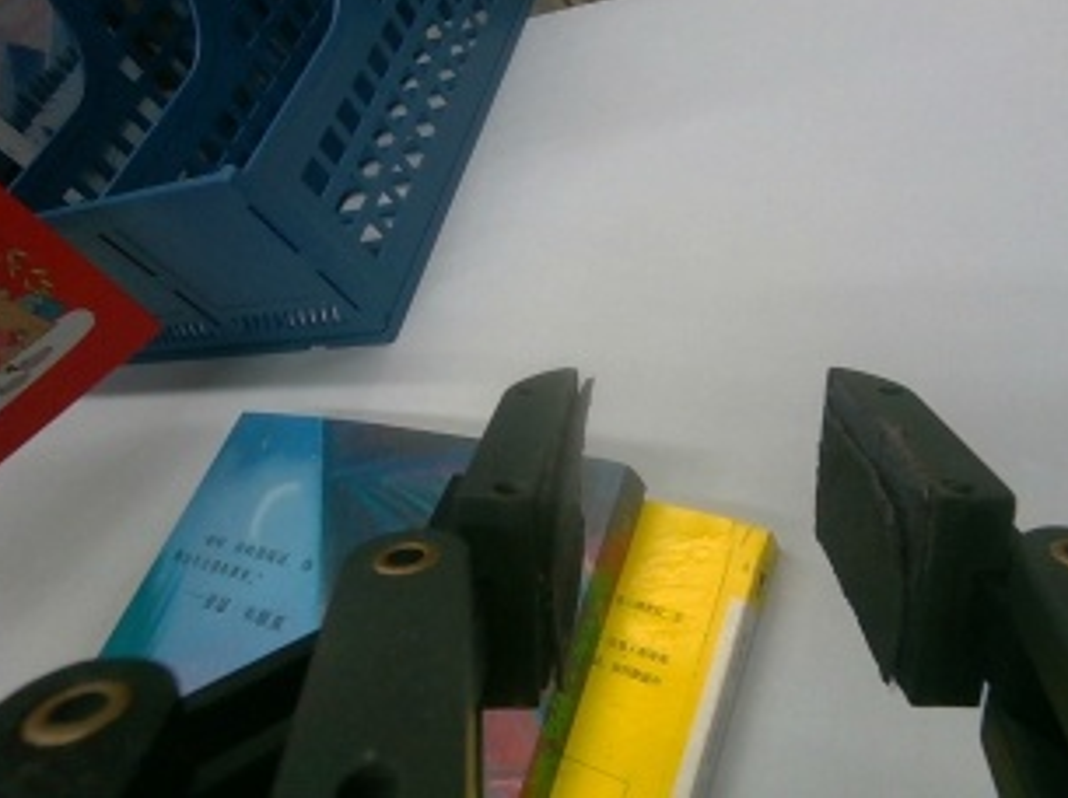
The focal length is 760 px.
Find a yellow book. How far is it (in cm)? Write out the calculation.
Location: (642, 743)
Opposite edges: (601, 644), (735, 685)
Size in the image = sqrt((735 - 601)^2 + (685 - 644)^2) = 140 px
True size ≈ 3.6 cm
Distance = focal length * true size / size in the image = 760 * 3.6 / 140 = 19.5 cm
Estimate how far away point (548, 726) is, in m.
0.181
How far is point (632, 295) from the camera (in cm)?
28.8
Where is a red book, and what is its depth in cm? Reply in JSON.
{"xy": [19, 323], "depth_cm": 23.9}
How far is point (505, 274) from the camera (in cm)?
32.0
